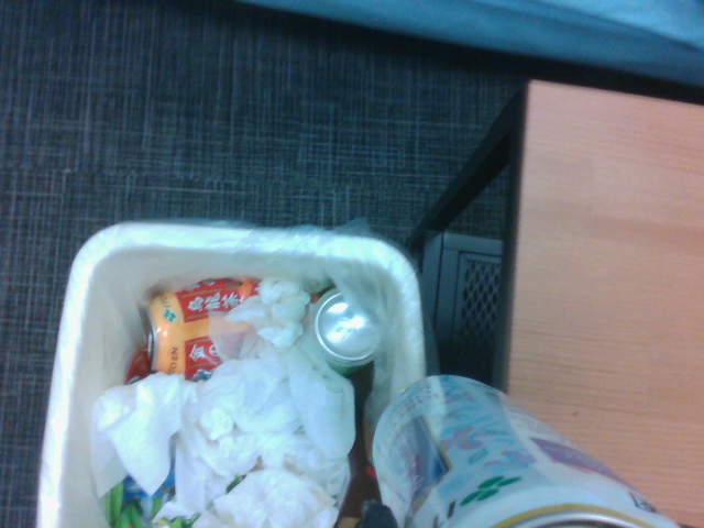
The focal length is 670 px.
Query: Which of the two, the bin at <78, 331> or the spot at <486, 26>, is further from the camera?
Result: spot at <486, 26>
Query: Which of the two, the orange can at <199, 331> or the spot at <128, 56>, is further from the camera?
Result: spot at <128, 56>
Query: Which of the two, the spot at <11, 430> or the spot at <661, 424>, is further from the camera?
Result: spot at <11, 430>
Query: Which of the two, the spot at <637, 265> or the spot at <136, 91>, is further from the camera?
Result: spot at <136, 91>
